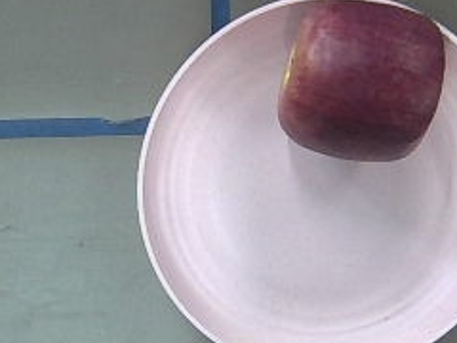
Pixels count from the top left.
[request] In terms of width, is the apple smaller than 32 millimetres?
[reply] No
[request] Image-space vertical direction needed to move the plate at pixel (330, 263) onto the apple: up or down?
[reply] Up
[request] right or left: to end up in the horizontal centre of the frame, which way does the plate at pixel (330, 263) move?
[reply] Left
